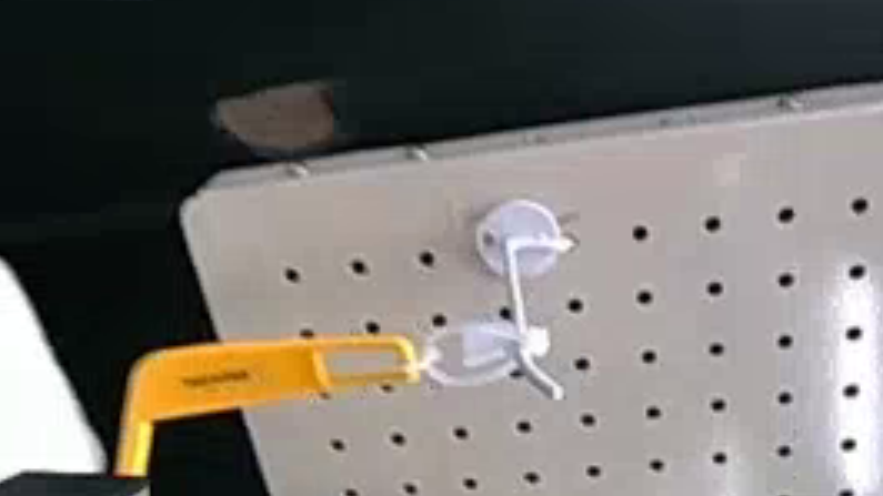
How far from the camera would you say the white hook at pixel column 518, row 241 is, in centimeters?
28.6
